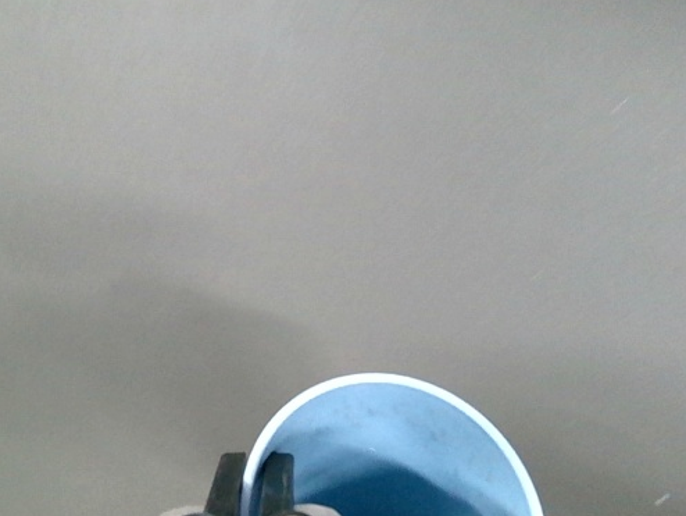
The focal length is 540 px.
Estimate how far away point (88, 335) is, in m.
0.34
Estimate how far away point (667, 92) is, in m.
0.25
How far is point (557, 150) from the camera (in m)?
0.27
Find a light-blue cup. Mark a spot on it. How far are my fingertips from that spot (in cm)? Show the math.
Where the fingertips would meet: at (258, 508), depth ≈ 16.4 cm
Light-blue cup: at (399, 494), depth ≈ 18.7 cm
Ahead = object depth - fingertip depth = 18.7 - 16.4 = 2.3 cm
Right of the fingertips ≈ 4.8 cm
Down from the fingertips ≈ 0.4 cm
Total distance = sqrt(ahead^2 + right^2 + down^2) = sqrt(2.3^2 + 4.8^2 + 0.4^2) = 5.3 cm
